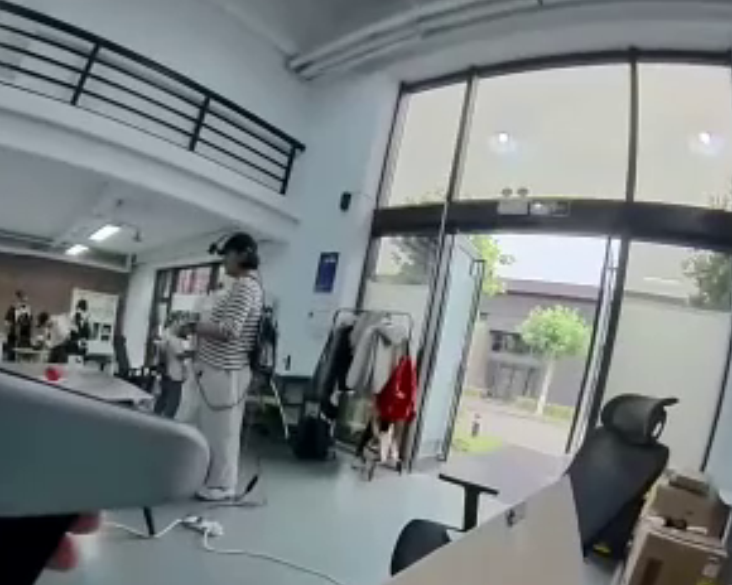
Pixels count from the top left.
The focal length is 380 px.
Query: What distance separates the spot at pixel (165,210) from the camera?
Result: It's 4.46 metres away.
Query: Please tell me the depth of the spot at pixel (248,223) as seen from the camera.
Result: Its depth is about 4.22 metres.
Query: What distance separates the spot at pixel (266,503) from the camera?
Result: About 2.06 metres.
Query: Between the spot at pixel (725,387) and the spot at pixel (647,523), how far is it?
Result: It comes to 1.18 metres.
